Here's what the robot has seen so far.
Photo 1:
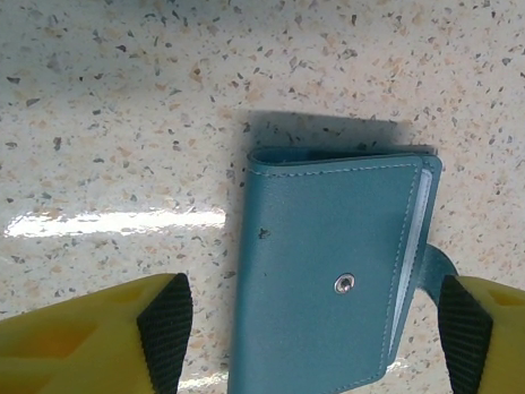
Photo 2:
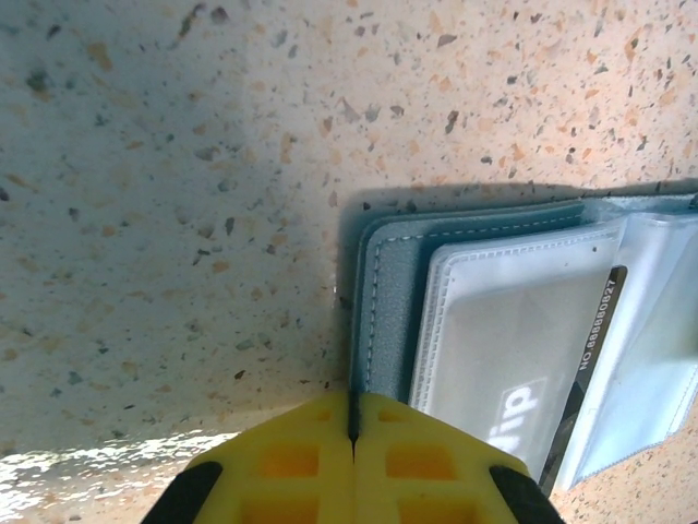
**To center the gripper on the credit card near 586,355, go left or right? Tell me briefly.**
Right!

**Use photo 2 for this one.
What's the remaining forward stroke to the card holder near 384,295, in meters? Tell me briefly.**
0.005 m forward.

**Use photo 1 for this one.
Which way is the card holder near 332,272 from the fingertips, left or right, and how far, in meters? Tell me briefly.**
0.006 m to the right, more or less.

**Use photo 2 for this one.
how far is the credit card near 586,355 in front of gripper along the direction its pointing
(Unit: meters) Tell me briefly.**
Around 0.026 m to go.

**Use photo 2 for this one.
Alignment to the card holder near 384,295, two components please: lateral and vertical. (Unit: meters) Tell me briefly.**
That's 0.006 m to the right and 0.028 m up.

